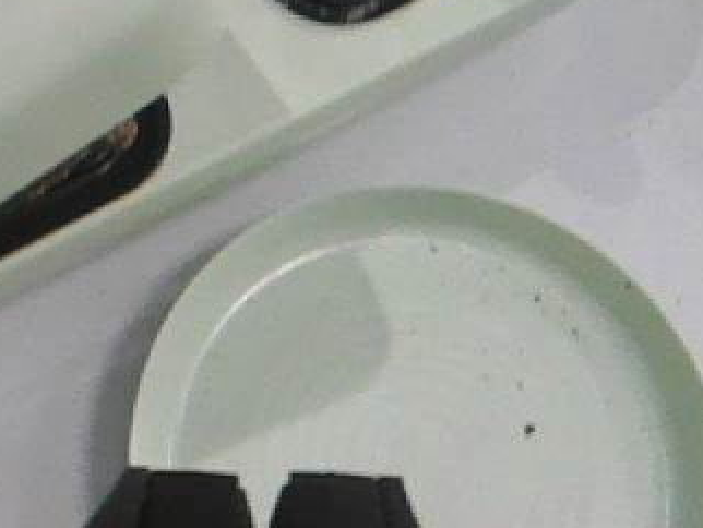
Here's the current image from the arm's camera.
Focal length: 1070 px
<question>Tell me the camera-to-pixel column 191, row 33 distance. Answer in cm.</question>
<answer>25.0 cm</answer>
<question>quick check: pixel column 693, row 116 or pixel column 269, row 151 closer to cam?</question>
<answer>Pixel column 269, row 151</answer>
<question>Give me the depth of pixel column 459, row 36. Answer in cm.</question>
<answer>33.7 cm</answer>
